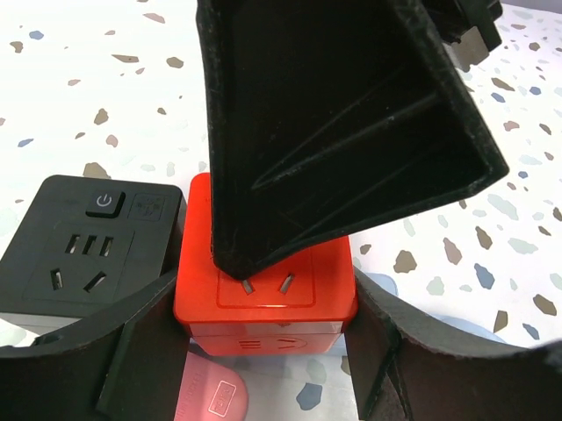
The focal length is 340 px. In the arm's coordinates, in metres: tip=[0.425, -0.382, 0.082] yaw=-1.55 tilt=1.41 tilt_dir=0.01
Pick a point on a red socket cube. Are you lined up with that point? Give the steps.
Red socket cube: at (281, 311)
Where the gripper would land if lowered straight down: (267, 269)
Gap right in the picture ≈ 0.004 m
Gap up in the picture ≈ -0.028 m
Picture right, in the arm's axes = (cos(yaw), sin(yaw)) = (cos(-1.55), sin(-1.55)) = (0.021, -1.000)
Picture up, in the arm's axes = (-sin(yaw), cos(yaw)) = (1.000, 0.021)
Move = gap right * picture right + gap up * picture up = 0.004 * (0.021, -1.000) + (-0.028) * (1.000, 0.021) = (-0.028, -0.005) m
Target = tip + move = (0.425, -0.382) + (-0.028, -0.005) = (0.397, -0.387) m
Length of the move = sqrt((-0.028)^2 + (-0.005)^2) = 0.028 m
Lined up (within 0.02 m)? 0.028 >= 0.02, so no
